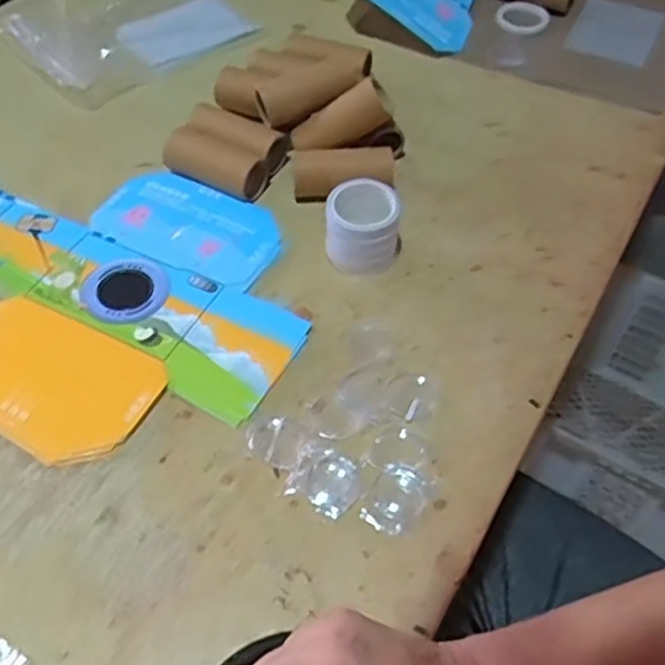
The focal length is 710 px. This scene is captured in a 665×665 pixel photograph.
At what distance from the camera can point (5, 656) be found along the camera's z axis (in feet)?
1.102

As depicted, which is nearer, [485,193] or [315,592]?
[315,592]

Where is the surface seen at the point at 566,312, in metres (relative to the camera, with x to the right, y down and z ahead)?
(0.154, -0.013, 0.467)

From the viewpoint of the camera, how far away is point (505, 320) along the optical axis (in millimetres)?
465

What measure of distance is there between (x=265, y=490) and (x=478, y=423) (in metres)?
0.129

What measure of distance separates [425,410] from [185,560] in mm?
159

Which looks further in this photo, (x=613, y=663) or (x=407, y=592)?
(x=407, y=592)

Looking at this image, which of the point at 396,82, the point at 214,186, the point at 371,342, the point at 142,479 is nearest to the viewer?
the point at 142,479

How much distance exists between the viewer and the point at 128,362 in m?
0.432

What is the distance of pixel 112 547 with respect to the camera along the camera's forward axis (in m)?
0.368

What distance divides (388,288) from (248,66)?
23.8 centimetres

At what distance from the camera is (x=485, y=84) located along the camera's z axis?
0.605m

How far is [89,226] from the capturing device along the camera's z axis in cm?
49.8

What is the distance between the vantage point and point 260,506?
385mm

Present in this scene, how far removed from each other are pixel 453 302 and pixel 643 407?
0.717 meters

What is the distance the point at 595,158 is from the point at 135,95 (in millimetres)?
376

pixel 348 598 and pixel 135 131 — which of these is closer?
pixel 348 598

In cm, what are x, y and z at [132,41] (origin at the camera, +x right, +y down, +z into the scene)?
(-17.8, -25.9, 63.8)

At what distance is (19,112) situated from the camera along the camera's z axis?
0.589 meters

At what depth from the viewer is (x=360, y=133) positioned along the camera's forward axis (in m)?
0.524

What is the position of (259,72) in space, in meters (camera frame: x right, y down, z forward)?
(-0.058, -0.209, 0.574)

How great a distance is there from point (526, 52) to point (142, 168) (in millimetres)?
355

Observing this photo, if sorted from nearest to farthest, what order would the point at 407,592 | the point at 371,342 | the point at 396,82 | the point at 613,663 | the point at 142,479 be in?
the point at 613,663 → the point at 407,592 → the point at 142,479 → the point at 371,342 → the point at 396,82
